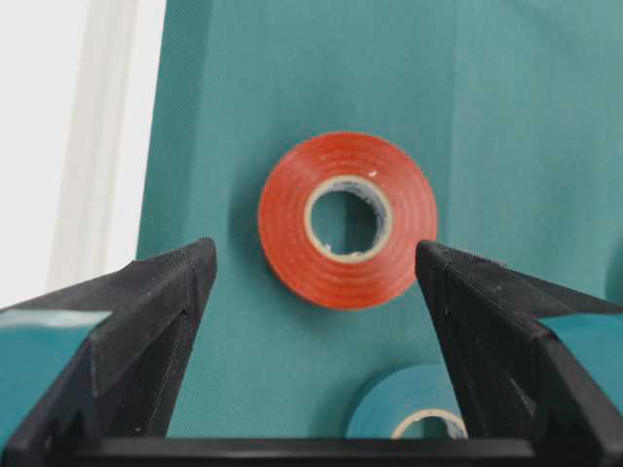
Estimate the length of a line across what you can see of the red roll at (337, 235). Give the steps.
Physical size ≈ 7.3 cm
Edges: (306, 299), (384, 140)
Size in pixels = √((384 − 306)² + (299 − 140)²) = 177 px
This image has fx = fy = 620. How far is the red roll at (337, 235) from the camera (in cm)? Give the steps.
Distance from the camera = focal length × physical size / size in pixels = 620 × 7.3 / 177 = 25.6 cm
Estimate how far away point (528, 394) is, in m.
0.097
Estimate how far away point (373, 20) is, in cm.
28.7
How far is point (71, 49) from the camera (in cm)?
26.6
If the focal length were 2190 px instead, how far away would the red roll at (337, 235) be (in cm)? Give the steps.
Distance from the camera = focal length × physical size / size in pixels = 2190 × 7.3 / 177 = 90.3 cm
